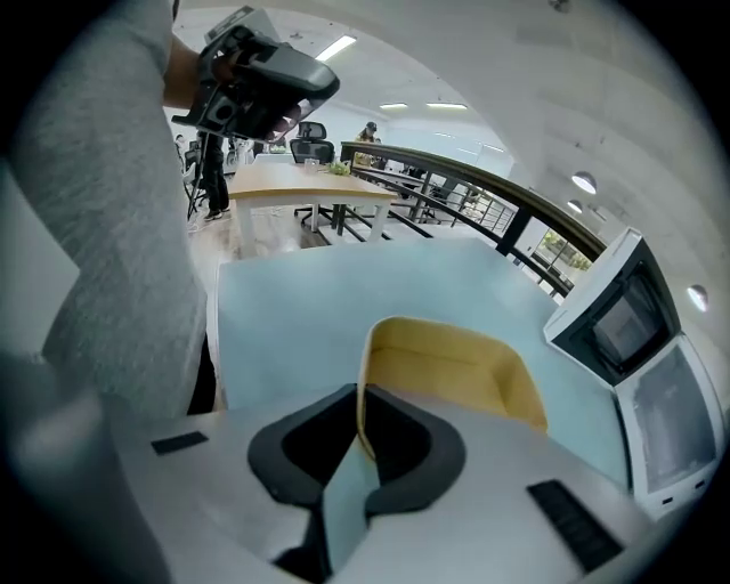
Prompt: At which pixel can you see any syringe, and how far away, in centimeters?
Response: The camera can't see the syringe from here.

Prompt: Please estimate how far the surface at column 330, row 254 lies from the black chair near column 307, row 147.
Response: Somewhere around 171.6 centimetres.

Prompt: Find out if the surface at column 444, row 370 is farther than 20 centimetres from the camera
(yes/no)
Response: no

